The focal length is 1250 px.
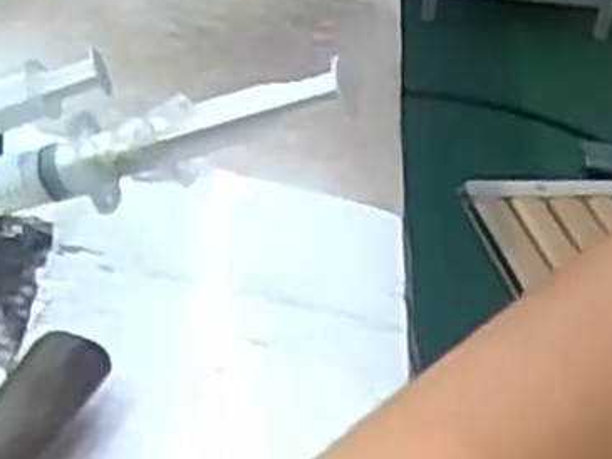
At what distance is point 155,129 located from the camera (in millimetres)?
327

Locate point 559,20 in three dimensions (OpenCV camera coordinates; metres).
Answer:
(0.528, -0.436, 2.596)

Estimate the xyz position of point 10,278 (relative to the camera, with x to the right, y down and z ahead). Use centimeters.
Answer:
(-9.9, 1.6, 42.0)

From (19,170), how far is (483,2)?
7.282 ft

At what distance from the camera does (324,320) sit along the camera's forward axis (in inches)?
16.95

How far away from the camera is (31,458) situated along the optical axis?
0.335 m

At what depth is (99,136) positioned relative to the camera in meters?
0.336

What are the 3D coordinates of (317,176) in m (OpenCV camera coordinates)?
(0.005, -0.021, 0.499)

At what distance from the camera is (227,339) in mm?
408

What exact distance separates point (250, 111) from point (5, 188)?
0.251 feet

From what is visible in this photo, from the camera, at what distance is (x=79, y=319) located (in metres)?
0.411

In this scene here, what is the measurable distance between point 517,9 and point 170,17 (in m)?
1.969

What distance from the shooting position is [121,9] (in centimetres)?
59.0

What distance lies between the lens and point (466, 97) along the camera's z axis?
2.307 meters

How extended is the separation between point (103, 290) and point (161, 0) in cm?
22.3

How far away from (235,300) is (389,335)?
2.12 inches

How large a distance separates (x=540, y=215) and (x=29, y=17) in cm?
57.0

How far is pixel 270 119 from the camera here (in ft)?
1.055
